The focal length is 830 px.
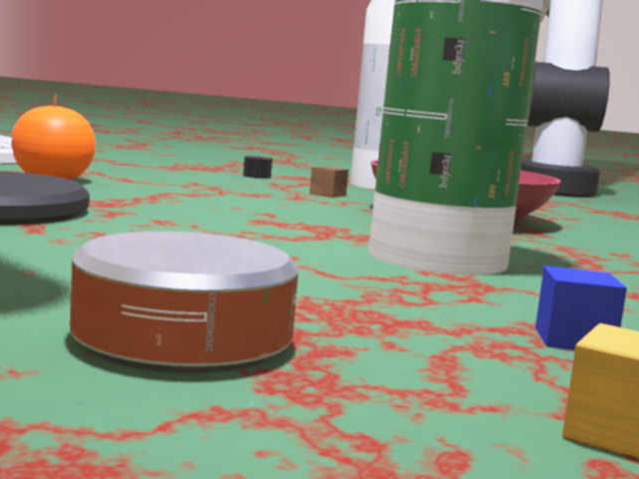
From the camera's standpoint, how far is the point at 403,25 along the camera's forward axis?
48.1cm

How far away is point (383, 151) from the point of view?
0.502 metres

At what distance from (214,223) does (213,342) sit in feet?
1.014

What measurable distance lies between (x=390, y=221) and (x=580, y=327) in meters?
0.167

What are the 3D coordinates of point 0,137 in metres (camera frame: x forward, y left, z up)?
(0.899, 0.349, 0.112)

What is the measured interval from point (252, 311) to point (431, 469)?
0.088m

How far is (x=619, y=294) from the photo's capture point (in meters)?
0.347

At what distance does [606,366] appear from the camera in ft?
0.813

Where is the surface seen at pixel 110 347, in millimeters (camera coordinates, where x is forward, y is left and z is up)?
(281, 71, -37)

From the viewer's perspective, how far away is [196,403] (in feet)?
0.846

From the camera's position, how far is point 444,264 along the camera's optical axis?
0.483m

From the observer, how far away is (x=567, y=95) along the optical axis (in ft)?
3.137

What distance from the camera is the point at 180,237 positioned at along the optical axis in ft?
1.112

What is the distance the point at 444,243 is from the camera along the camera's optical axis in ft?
1.578

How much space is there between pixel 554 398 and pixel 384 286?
6.14 inches

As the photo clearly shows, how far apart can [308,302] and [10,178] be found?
30.0 centimetres

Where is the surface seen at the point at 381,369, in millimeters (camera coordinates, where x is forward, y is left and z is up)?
(305, -23, -48)
